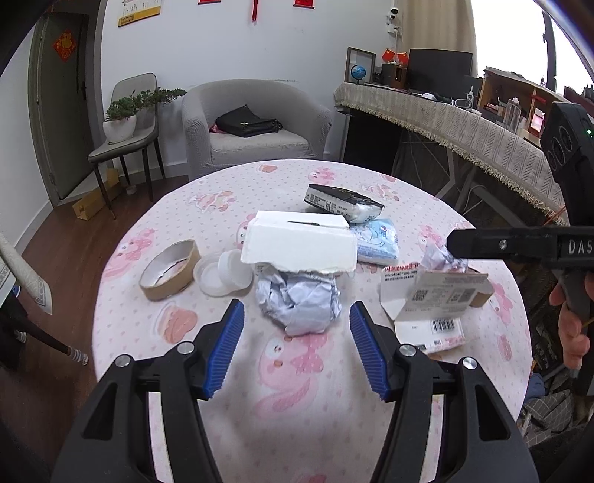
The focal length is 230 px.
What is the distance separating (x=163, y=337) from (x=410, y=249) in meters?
0.245

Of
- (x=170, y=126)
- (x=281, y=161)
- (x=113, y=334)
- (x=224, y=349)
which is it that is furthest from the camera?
(x=170, y=126)

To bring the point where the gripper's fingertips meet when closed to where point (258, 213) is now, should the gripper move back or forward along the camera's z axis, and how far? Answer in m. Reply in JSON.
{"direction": "forward", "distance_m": 0.058}

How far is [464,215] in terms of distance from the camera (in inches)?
37.07

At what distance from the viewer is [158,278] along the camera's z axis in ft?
0.560

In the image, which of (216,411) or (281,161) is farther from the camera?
(281,161)

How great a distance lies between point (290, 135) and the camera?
110.6 centimetres

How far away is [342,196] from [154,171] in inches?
65.22

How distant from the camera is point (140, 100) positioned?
2.797 feet

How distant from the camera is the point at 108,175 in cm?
117.9

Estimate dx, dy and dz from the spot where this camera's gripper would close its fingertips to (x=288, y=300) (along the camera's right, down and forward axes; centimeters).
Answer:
(-0.4, -0.1, 0.8)

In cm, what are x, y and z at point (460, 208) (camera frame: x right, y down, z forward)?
(86.7, -19.8, 95.2)

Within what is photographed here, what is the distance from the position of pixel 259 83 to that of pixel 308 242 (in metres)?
1.460

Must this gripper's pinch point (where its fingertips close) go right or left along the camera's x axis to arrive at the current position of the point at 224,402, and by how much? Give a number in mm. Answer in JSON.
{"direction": "left", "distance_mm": 42}

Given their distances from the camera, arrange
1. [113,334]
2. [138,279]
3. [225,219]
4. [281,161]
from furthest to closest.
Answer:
[281,161], [225,219], [138,279], [113,334]

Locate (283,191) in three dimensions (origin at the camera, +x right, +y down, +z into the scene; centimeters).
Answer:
(-1.5, -7.2, 29.7)

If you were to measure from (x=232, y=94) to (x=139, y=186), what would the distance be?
37.10 inches

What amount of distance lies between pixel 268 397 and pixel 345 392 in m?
0.047

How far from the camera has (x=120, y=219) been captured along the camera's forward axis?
1.061m

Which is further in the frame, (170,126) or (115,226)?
(170,126)

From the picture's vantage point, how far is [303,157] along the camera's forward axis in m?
1.073

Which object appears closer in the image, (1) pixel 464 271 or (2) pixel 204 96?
(1) pixel 464 271

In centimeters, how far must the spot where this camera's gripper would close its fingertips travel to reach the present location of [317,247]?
4.0

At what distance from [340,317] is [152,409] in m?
0.148

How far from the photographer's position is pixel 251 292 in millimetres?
174

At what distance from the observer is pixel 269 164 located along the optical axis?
36.9 centimetres

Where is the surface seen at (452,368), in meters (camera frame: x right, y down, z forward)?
(0.059, 0.046, 0.061)
